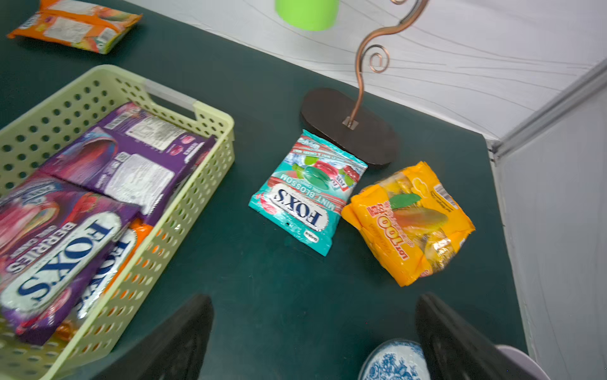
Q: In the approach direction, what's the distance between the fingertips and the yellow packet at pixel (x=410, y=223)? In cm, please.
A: Estimated 20.2 cm.
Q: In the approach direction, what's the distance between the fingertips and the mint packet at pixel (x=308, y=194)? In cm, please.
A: Estimated 24.2 cm.
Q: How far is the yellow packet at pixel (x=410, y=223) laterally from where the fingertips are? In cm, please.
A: Roughly 14.8 cm to the right for the yellow packet at pixel (x=410, y=223).
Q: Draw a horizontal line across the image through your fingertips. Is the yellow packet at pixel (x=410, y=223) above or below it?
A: In the image, the yellow packet at pixel (x=410, y=223) is above the fingertips.
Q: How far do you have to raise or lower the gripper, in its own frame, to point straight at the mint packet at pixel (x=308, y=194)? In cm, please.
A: The gripper's vertical error to the mint packet at pixel (x=308, y=194), expressed in its own frame, is 8.0 cm down.
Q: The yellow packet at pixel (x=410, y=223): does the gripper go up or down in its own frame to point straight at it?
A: For pointing at the yellow packet at pixel (x=410, y=223), the required vertical shift in the gripper frame is down.
